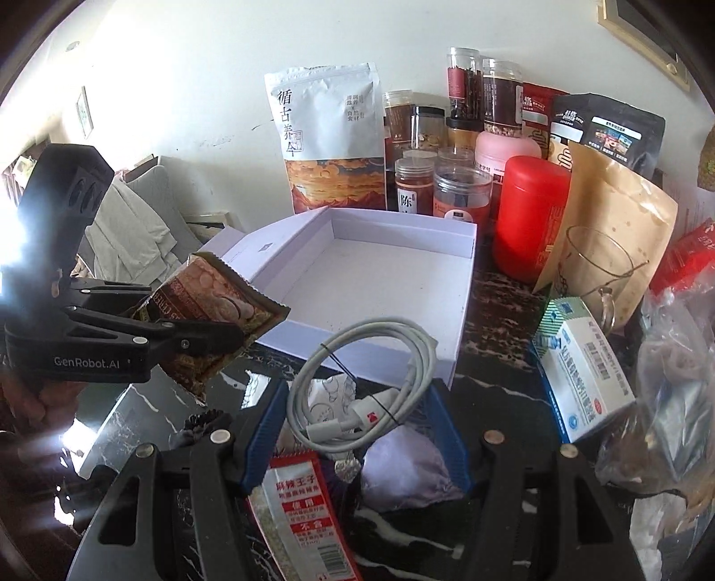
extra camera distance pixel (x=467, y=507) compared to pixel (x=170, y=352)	47 millimeters
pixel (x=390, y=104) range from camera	394 millimeters
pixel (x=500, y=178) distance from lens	321 millimeters
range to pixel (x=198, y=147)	701 millimeters
